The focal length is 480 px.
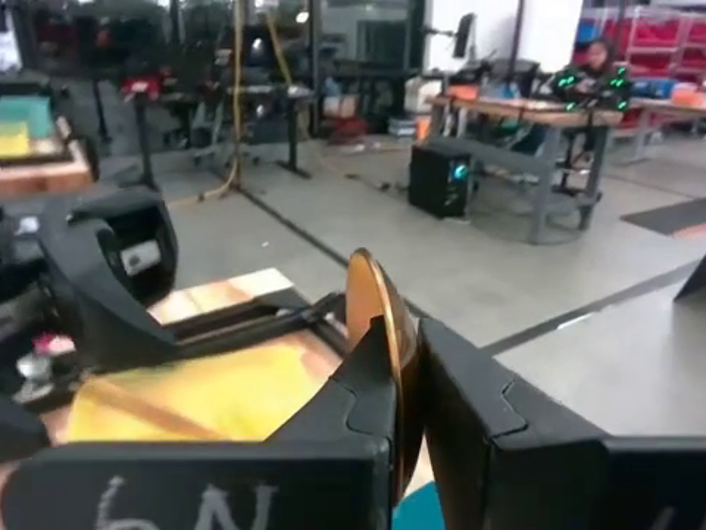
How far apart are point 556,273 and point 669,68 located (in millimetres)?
3935

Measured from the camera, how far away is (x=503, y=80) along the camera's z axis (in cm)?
355.7

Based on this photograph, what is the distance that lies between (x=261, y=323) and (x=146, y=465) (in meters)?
0.579

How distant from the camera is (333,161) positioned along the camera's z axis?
5.047 meters

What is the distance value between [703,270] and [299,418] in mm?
2961

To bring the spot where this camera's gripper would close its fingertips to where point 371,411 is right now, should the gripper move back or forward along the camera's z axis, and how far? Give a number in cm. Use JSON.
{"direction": "back", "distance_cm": 4.3}

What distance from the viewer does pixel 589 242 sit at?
3.130m

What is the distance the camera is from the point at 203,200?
3814 mm

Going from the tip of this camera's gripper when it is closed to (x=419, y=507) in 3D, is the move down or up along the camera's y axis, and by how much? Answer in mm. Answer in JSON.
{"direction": "down", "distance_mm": 150}

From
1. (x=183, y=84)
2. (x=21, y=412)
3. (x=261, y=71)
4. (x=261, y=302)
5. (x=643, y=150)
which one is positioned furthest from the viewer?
(x=643, y=150)

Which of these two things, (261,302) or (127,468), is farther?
(261,302)

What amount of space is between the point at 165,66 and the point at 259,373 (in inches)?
148.81

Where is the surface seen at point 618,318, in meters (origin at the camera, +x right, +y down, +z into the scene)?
(1.281, 0.258, 2.253)

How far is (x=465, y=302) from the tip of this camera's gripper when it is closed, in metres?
2.362

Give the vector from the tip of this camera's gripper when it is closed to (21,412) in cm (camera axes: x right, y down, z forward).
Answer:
(-10.9, 2.4, 3.0)

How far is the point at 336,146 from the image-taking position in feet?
18.298

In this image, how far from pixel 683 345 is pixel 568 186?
1.831 meters

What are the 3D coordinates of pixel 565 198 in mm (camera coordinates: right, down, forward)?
(1536, -484, 3389)

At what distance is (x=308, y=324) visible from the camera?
0.619 m

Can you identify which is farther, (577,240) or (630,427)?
(577,240)

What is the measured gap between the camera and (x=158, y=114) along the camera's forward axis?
450.3 centimetres

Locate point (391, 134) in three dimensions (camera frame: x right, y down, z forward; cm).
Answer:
(48.7, -160.8, 589.3)

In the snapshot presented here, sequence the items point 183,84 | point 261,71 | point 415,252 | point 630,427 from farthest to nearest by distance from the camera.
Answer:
point 261,71 > point 183,84 > point 415,252 > point 630,427

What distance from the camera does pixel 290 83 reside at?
15.000ft

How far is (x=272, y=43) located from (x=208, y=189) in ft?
5.006

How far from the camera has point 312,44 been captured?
4.860 m

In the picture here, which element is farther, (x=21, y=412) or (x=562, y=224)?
(x=562, y=224)
